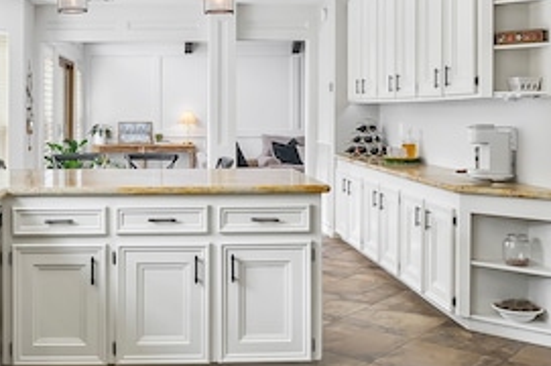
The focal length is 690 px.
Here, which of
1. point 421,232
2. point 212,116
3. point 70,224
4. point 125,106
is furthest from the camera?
point 125,106

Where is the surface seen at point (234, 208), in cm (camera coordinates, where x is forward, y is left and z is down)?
(321, 20, 11)

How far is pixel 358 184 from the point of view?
6100 millimetres

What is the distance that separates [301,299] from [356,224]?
295cm

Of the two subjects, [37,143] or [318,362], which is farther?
[37,143]

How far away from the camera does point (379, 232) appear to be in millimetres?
5626

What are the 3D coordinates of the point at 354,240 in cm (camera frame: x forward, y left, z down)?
(631, -65, 48)

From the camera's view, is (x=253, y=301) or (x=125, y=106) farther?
(x=125, y=106)

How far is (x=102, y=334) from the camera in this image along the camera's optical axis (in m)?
3.18

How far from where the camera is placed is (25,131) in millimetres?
6778

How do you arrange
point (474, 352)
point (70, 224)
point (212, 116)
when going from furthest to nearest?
point (212, 116) > point (474, 352) > point (70, 224)

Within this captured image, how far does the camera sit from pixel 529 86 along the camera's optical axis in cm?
414

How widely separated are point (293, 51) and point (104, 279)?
798 cm

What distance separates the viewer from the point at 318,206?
3.29 meters

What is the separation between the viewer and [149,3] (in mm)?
6952

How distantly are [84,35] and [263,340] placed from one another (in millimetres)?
4766

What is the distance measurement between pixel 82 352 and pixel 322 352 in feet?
4.01

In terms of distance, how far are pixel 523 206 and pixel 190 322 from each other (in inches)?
76.8

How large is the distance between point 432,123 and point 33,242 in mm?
3559

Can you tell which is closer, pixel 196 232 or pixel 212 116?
pixel 196 232

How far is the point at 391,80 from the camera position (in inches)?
218

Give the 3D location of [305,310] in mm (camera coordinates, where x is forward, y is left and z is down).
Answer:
(3350, -121, 573)

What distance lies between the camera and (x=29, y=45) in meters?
6.72
